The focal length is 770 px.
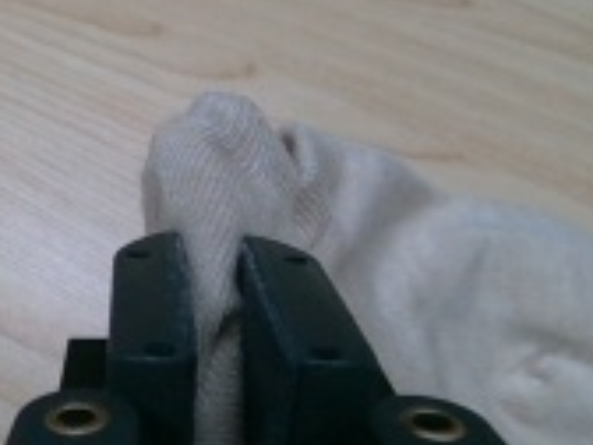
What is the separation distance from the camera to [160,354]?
7.8 cm

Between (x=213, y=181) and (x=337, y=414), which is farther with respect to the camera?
(x=213, y=181)

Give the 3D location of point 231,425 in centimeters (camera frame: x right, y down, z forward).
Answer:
(-0.8, 2.6, 9.7)

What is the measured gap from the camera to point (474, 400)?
0.18m

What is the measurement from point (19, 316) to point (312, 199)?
3.04 inches

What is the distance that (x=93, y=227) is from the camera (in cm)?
19.7

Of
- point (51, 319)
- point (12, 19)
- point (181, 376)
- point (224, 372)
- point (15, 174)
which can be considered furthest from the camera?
point (12, 19)

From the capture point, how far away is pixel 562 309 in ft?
0.62

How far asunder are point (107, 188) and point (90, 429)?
14.5 centimetres

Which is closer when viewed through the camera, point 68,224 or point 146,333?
point 146,333

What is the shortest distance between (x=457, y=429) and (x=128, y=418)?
0.03 meters

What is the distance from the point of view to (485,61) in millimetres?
252

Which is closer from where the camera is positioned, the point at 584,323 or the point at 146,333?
the point at 146,333

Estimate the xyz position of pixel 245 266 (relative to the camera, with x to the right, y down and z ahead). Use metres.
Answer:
(-0.007, 0.006, 0.105)

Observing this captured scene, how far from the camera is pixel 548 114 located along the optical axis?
0.797ft

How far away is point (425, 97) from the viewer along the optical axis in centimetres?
24.0

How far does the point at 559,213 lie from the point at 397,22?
0.260 feet

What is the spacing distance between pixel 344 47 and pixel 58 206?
10.3 cm

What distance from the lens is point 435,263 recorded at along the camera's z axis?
0.19 m

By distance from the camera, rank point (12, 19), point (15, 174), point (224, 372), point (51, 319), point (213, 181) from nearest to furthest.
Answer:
point (224, 372), point (213, 181), point (51, 319), point (15, 174), point (12, 19)

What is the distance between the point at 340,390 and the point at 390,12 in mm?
200

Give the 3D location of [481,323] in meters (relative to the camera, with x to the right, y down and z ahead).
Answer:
(0.041, 0.023, 0.185)

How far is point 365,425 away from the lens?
74 mm
